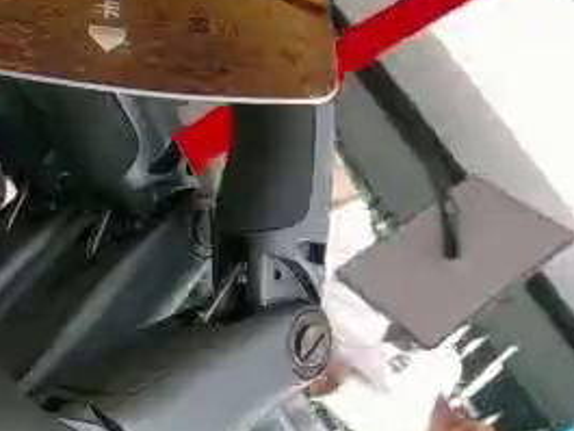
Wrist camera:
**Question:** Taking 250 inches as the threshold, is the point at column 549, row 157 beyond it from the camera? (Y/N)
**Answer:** N

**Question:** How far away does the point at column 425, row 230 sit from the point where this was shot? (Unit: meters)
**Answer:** 1.492 meters

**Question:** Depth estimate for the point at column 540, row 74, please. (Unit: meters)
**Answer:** 3.255 meters

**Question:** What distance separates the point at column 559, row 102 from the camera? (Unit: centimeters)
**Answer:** 323.8 centimeters

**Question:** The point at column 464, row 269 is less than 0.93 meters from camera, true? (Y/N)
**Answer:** N

